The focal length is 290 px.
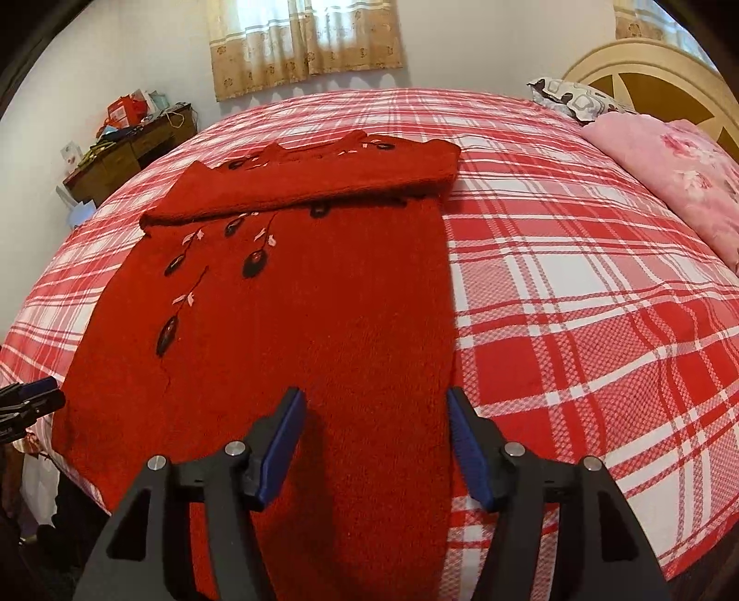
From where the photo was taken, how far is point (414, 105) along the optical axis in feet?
1.915

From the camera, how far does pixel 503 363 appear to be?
122mm

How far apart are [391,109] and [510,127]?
11.21 inches

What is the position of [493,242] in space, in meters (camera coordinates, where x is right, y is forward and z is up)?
(0.086, 0.184, 0.054)

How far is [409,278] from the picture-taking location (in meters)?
0.164

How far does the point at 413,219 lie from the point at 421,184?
1.51 inches

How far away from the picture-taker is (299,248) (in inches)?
7.73

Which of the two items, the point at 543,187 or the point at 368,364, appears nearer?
the point at 368,364

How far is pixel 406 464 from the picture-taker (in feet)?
0.325

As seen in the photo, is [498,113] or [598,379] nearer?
[598,379]

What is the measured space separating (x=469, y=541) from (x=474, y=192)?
0.913 ft

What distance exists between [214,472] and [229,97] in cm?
254.4

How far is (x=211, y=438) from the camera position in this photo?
11.6 cm

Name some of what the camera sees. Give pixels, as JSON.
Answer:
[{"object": "patterned pillow", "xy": [573, 99]}, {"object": "curtained window", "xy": [304, 41]}, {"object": "pink quilt", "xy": [679, 175]}]

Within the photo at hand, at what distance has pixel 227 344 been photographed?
0.151m

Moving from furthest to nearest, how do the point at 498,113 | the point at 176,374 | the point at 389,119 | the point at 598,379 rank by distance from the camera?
1. the point at 498,113
2. the point at 389,119
3. the point at 176,374
4. the point at 598,379

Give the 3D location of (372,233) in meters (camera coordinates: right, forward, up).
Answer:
(0.000, 0.198, 0.061)

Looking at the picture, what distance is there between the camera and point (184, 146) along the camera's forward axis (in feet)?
2.225
